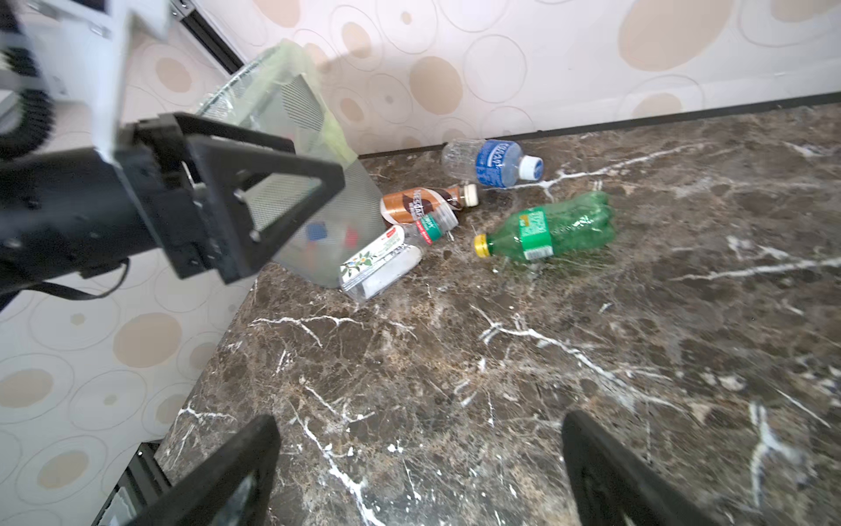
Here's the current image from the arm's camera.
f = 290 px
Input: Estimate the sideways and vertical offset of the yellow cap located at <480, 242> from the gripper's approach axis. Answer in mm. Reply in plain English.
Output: Aligning the claw with the yellow cap located at <480, 242> in the end effector's frame takes 85 millimetres right and 70 millimetres down.
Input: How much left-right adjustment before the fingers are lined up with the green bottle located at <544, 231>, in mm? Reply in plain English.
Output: To line the gripper up with the green bottle located at <544, 231>, it needs to move 149 millimetres right.
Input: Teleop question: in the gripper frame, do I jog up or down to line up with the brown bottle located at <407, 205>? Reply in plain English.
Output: In the gripper's own frame, the vertical direction toward the brown bottle located at <407, 205> is down.
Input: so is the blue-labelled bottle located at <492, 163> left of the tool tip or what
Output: nope
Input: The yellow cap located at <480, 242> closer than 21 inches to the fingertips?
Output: yep
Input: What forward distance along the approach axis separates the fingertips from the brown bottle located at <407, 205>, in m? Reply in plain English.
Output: The approach-axis offset between the TCP and the brown bottle located at <407, 205> is 0.408 metres.
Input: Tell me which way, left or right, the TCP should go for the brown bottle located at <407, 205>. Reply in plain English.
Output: For alignment with the brown bottle located at <407, 205>, the direction of travel is left.
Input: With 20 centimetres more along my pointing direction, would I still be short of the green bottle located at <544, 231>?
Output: yep
